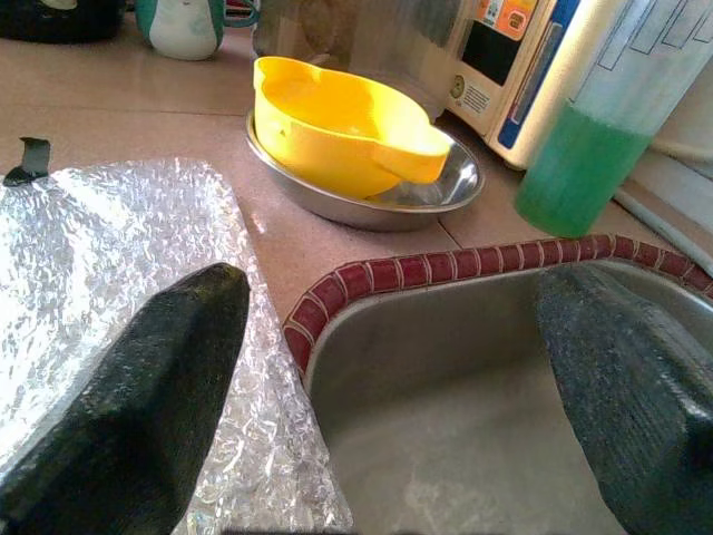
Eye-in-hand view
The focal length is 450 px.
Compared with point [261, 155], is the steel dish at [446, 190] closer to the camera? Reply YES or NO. NO
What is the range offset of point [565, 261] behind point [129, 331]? 24.8 centimeters
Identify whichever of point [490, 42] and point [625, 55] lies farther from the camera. point [490, 42]
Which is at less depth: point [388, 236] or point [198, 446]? point [198, 446]
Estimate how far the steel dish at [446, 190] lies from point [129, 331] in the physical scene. 26.9 centimeters
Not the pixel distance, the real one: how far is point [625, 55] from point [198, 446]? 29.5 centimeters
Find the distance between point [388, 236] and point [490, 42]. 19.5 centimeters
